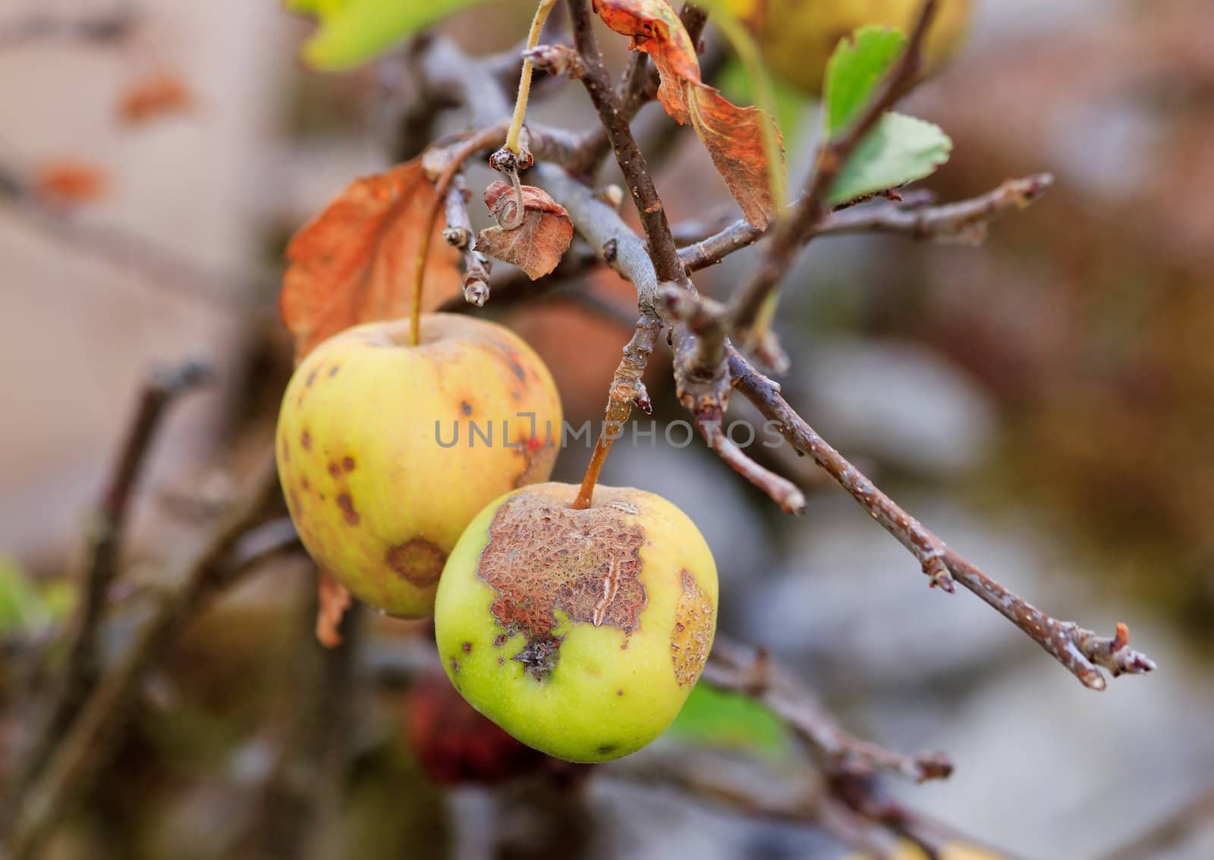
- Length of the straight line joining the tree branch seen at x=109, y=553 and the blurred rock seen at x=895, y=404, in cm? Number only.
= 75.7
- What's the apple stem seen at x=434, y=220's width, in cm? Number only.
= 0.2
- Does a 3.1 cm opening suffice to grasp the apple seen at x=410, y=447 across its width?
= No.
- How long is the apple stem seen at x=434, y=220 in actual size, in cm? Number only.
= 4.6
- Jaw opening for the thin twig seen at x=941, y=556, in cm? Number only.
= 0.5
